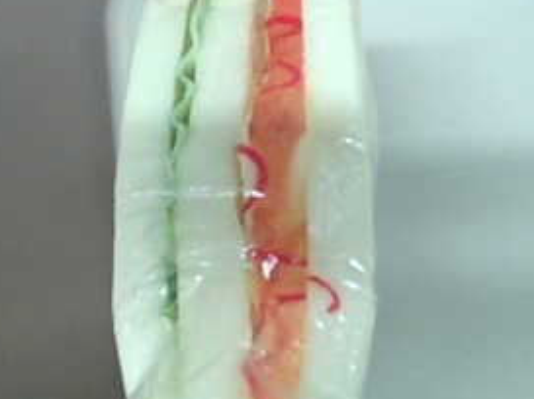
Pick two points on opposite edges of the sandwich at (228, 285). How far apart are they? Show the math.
Actual span: about 4.9 cm
Edges: (114, 285), (374, 285)
Span in pixels = 374 - 114 = 260 px
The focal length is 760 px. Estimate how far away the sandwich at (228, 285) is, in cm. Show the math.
Depth = focal length * actual span / span in pixels = 760 * 4.9 / 260 = 14.3 cm
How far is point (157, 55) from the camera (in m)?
0.17
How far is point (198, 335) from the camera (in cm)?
13.3
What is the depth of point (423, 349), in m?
0.33
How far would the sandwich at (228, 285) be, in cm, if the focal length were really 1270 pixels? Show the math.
Depth = focal length * actual span / span in pixels = 1270 * 4.9 / 260 = 23.9 cm
